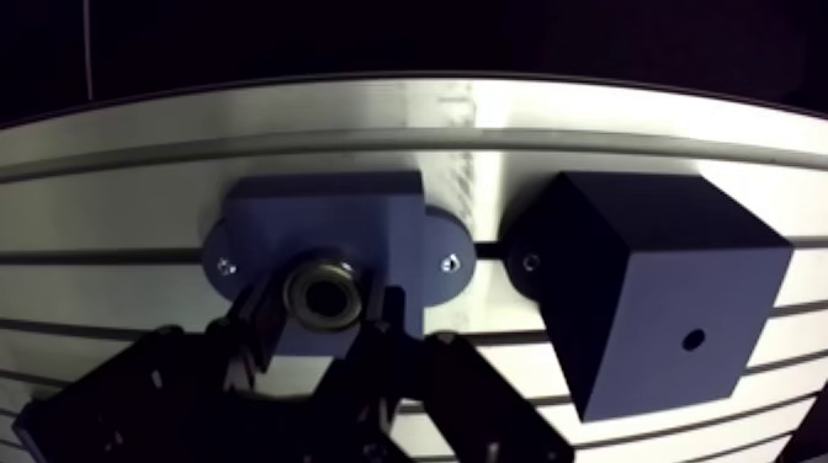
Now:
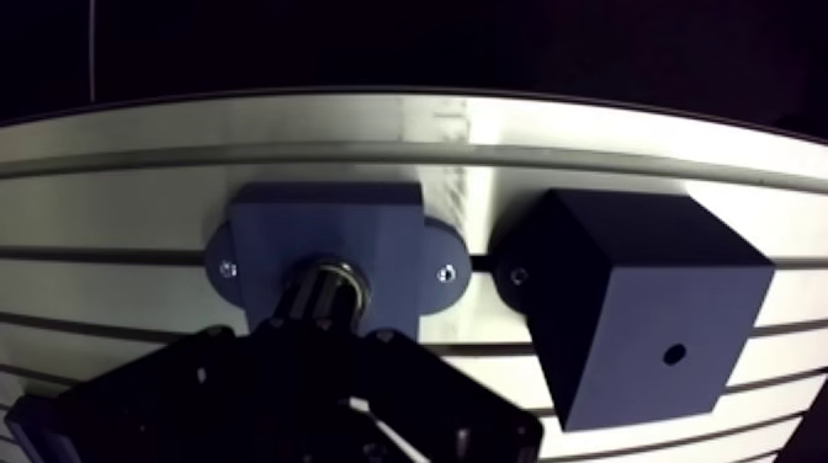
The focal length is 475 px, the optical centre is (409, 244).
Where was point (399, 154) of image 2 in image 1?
[403, 141]
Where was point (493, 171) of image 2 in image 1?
[502, 156]
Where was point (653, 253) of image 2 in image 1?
[671, 236]
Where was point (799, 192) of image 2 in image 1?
[811, 170]
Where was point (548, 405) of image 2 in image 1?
[565, 393]
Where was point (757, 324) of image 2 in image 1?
[776, 304]
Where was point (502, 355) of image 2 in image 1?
[514, 343]
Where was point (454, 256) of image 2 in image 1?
[457, 245]
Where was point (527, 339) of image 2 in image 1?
[541, 326]
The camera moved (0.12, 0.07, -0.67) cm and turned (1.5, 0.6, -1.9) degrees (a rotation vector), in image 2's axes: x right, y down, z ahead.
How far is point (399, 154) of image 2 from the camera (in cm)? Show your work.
Same point in image 1: (403, 141)
Lens distortion: small
Corrected for the turn = (403, 141) rotated by (-1.5, -0.6, 1.9) degrees = (401, 154)
Shift in x = 401 - 399 = 2 px, too small to triangulate
Depth by eye ≈ 19.3 cm
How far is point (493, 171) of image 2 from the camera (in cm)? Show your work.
Same point in image 1: (502, 156)
Lens distortion: small
Corrected for the turn = (502, 156) rotated by (-1.5, -0.6, 1.9) degrees = (499, 172)
Shift in x = 499 - 493 = 6 px, too small to triangulate
Depth by eye ≈ 19.2 cm
